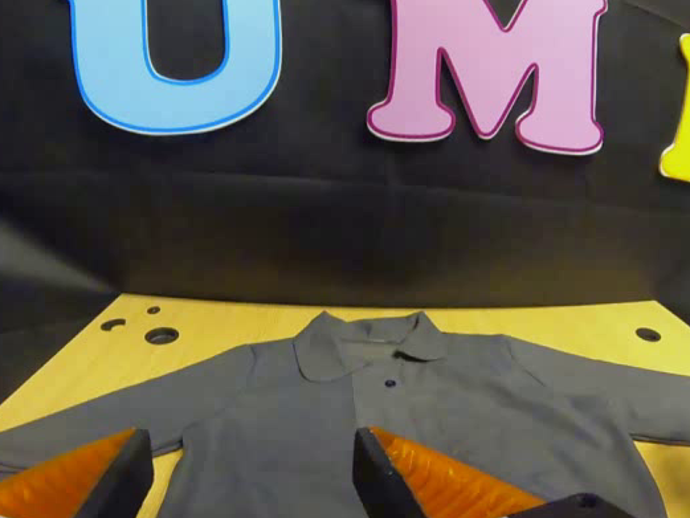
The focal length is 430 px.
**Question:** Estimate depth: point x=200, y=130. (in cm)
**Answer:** Roughly 50.0 centimetres

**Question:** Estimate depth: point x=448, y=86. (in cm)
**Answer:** Roughly 49.1 centimetres

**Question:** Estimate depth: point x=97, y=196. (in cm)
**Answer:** Roughly 56.0 centimetres

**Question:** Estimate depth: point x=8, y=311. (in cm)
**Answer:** Roughly 61.1 centimetres

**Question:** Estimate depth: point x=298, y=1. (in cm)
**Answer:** Roughly 42.5 centimetres

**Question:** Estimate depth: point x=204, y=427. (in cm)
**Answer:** Roughly 39.2 centimetres

